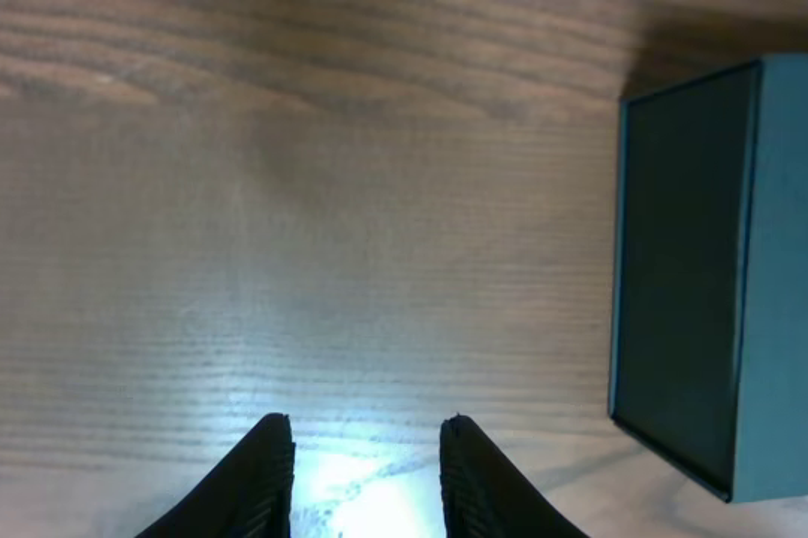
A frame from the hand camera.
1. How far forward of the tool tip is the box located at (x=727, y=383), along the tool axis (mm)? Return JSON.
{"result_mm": 87}
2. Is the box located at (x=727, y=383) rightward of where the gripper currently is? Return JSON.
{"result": true}
